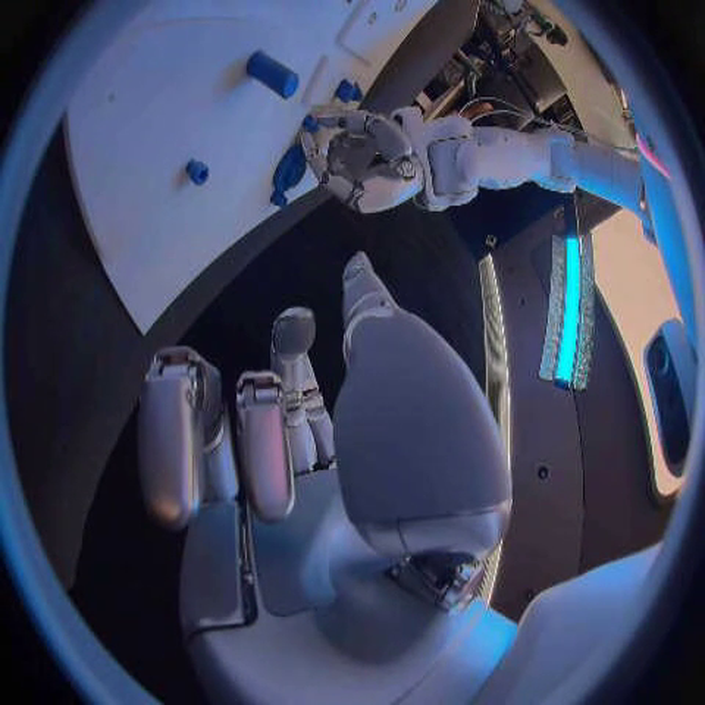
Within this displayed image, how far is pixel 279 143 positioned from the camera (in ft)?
0.569

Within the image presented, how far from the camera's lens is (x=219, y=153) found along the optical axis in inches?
4.44

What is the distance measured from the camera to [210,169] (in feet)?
0.384

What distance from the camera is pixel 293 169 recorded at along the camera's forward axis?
0.725 feet

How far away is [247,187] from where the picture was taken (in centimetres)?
18.3

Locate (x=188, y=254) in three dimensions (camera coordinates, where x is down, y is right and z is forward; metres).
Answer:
(-0.083, -0.170, 0.161)

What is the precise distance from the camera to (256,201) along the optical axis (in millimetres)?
221

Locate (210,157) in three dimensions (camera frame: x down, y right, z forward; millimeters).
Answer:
(-126, -112, 107)

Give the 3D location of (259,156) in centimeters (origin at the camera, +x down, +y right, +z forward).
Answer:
(-17.0, -9.7, 16.2)

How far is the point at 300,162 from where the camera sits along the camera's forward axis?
0.727ft

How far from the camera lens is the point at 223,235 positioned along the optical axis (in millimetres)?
204

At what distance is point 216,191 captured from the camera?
0.469 ft
